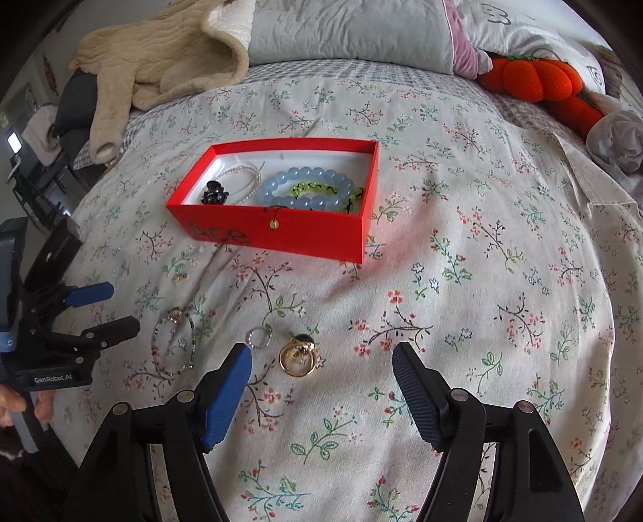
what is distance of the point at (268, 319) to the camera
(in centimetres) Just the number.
18.0
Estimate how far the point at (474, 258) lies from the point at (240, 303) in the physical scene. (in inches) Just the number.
7.8
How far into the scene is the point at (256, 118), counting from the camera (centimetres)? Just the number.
36.0
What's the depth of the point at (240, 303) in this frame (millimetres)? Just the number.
185
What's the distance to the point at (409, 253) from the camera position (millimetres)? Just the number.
190
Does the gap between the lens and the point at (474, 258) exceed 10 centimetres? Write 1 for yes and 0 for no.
1
